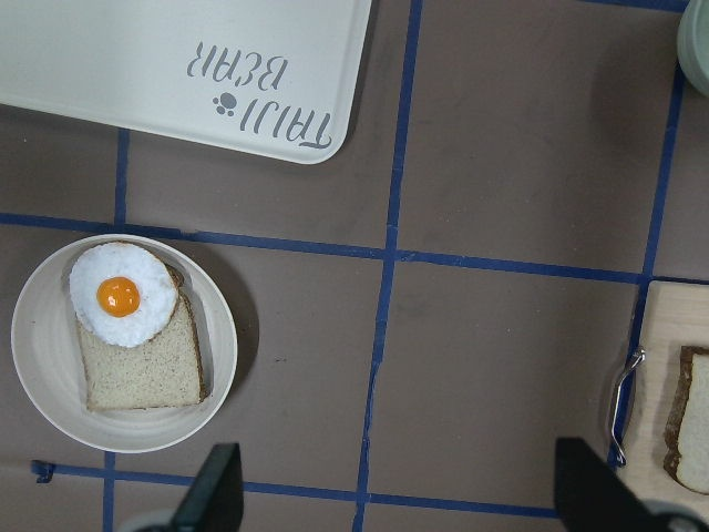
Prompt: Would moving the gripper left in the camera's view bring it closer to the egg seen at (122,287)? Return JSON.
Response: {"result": "yes"}

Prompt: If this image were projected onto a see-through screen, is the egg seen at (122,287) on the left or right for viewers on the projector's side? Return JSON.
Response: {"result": "left"}

